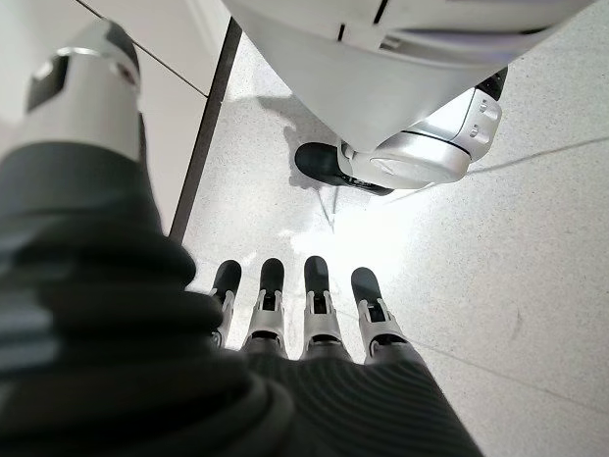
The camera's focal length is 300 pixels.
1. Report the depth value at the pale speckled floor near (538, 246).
572 millimetres
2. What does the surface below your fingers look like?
It is a pale, speckled surface with a few faint lines across it.
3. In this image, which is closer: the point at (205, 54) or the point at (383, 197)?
the point at (205, 54)
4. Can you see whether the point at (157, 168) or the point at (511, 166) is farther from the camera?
the point at (511, 166)
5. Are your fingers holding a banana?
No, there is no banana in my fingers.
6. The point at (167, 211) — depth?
510 millimetres
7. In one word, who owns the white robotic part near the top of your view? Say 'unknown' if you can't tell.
Unknown
